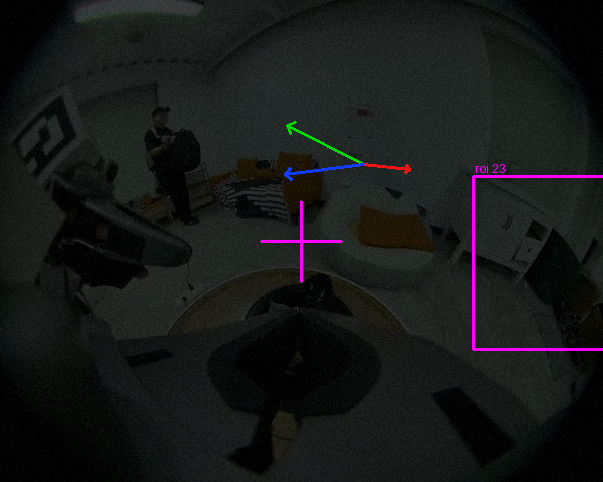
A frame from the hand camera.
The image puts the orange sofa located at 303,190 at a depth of 1.5m.
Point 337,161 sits 1.2m from the camera.
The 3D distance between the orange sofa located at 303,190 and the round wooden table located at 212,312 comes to 1.4m.
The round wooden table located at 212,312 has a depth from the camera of 0.3m.
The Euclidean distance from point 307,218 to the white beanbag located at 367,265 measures 1.0m.
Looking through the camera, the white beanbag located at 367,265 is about 0.8m away.
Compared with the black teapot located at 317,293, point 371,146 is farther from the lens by 0.9m.
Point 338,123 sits 1.3m from the camera.
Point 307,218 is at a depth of 1.7m.
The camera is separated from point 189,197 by 2.2m.
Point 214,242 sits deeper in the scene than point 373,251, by 0.5m.
